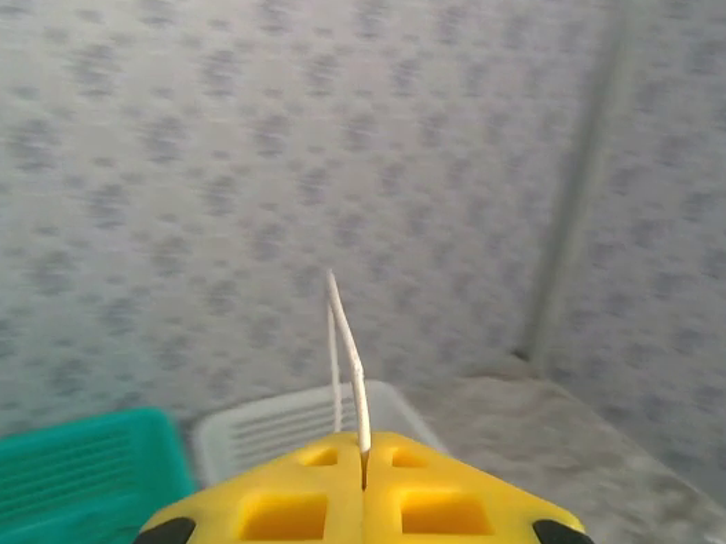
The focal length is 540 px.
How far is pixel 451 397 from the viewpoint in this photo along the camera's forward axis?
88.7cm

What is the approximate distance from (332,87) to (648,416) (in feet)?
2.37

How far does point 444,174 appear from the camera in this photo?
2.494ft

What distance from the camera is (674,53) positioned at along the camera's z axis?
2.475 ft

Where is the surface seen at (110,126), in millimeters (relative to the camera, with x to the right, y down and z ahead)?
(-238, -138, 502)

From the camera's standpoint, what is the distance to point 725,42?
701 mm

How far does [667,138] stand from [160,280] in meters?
0.72

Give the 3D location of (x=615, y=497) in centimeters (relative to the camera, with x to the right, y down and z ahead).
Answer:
(34.2, 30.6, 73.7)

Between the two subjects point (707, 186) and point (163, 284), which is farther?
point (707, 186)

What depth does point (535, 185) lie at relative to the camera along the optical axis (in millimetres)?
876

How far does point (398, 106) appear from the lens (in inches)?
26.31

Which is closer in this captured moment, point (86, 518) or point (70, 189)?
point (70, 189)

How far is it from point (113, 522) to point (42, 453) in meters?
0.11

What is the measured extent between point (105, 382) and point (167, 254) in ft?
0.56

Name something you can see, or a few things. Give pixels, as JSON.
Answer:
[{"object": "pale thin cable", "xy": [363, 402]}]

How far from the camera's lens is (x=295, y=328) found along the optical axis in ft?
2.41

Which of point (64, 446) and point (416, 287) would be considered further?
point (416, 287)

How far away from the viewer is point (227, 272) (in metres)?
0.64
